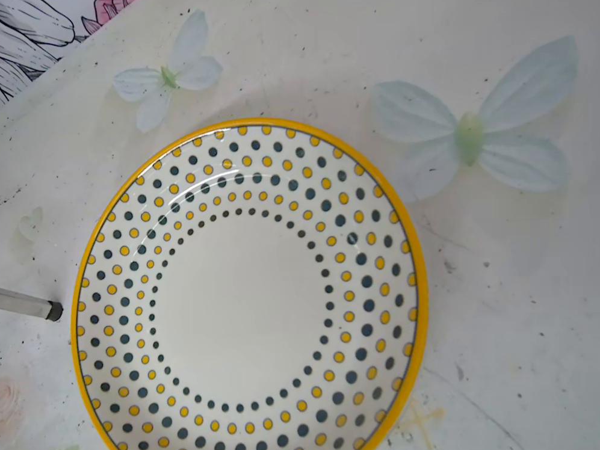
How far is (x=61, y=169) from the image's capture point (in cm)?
37.1

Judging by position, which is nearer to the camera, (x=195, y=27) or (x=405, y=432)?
(x=405, y=432)

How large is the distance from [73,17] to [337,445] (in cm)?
45.7

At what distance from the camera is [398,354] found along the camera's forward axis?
0.679 feet

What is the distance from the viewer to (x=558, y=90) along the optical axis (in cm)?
29.1

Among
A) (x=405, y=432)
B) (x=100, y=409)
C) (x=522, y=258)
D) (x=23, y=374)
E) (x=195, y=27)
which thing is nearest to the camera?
(x=100, y=409)

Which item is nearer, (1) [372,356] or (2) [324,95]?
(1) [372,356]

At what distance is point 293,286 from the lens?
0.842 feet

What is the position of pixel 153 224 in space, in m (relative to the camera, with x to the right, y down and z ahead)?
(-0.105, 0.000, 0.277)

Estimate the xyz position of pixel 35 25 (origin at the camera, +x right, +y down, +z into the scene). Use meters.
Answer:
(-0.280, -0.201, 0.396)

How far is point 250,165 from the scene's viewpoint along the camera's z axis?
273mm

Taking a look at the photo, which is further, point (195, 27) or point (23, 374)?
point (195, 27)

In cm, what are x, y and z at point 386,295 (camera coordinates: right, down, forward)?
(4.1, 3.5, 22.4)

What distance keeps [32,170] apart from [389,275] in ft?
1.22

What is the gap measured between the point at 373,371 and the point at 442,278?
3.11 inches

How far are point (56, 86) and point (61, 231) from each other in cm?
17.1

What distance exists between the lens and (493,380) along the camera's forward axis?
0.799ft

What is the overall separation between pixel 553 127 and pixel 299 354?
0.620ft

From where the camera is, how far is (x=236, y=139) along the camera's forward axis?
0.27 meters

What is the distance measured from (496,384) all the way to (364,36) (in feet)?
0.77

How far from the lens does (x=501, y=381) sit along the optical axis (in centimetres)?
24.3

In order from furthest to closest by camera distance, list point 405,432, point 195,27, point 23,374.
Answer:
1. point 195,27
2. point 23,374
3. point 405,432

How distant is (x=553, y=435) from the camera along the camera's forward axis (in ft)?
0.76
